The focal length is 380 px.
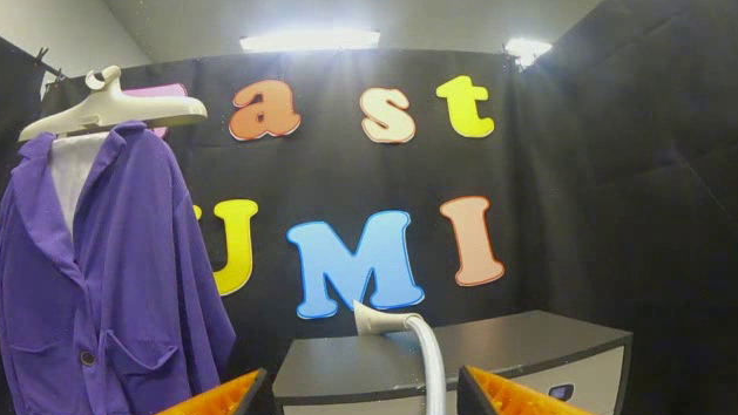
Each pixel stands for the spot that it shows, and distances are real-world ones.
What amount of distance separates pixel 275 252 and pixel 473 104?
839mm

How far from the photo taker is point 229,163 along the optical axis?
107.3 cm

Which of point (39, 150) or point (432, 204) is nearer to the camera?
point (39, 150)

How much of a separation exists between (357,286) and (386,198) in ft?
0.976

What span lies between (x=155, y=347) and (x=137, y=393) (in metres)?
0.082

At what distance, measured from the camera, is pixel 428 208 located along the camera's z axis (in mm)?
1102

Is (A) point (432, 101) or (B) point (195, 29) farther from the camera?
(B) point (195, 29)

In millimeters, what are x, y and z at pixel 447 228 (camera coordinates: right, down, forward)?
(226, 68, 1089)

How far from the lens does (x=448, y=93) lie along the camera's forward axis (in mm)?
1233

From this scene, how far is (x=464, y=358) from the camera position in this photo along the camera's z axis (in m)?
0.507

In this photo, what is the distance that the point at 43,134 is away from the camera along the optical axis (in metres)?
0.470

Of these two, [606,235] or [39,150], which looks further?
[606,235]

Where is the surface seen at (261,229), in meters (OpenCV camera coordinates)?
(-0.297, 0.068, 1.028)

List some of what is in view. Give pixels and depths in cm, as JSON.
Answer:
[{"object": "purple jacket", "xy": [106, 291], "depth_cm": 40.5}, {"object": "cabinet", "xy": [518, 340], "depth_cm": 55.5}]

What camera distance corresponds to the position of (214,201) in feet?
3.388

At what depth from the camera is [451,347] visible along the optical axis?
571 millimetres

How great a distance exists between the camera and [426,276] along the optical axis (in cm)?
104.3

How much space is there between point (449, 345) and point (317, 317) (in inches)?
18.88
